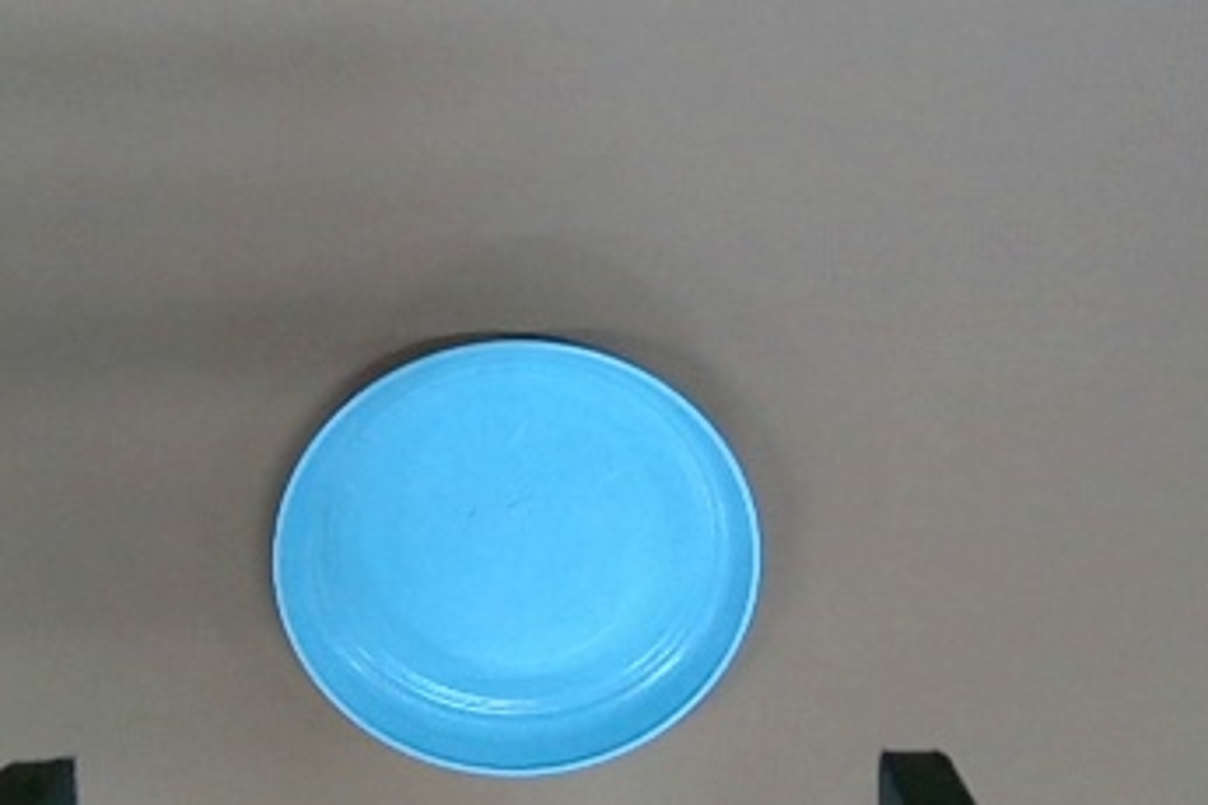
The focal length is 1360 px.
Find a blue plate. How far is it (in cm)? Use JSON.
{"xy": [516, 544], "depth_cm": 56.9}
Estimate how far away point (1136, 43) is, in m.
0.520
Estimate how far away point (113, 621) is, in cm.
57.5
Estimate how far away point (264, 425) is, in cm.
55.3
